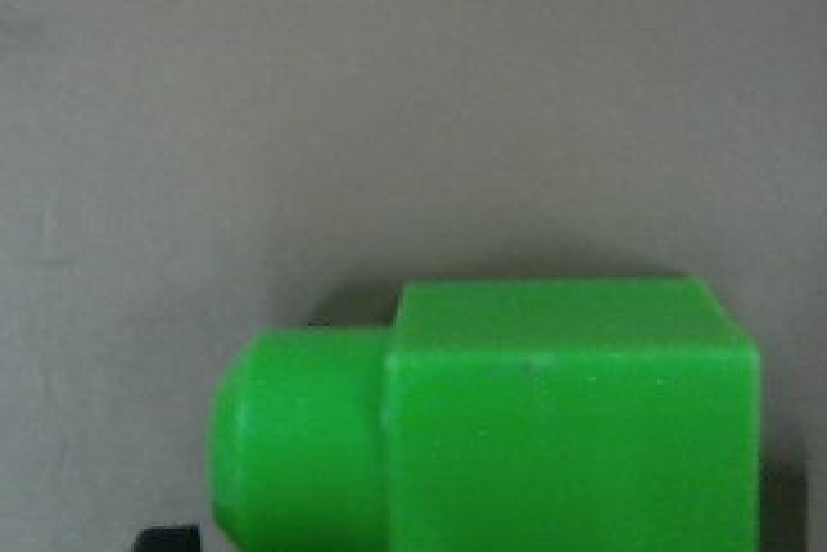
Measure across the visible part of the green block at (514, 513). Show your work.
Physical size: about 5.6 cm
Opposite edges: (219, 513), (756, 513)
Size in the image = 756 - 219 = 537 px
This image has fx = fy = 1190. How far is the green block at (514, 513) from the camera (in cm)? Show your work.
Distance from the camera = focal length * physical size / size in the image = 1190 * 5.6 / 537 = 12.4 cm
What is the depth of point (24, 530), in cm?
15.6
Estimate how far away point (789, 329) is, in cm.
15.1
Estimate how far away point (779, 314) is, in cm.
15.1
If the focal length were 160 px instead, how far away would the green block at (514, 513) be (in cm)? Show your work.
Distance from the camera = focal length * physical size / size in the image = 160 * 5.6 / 537 = 1.7 cm
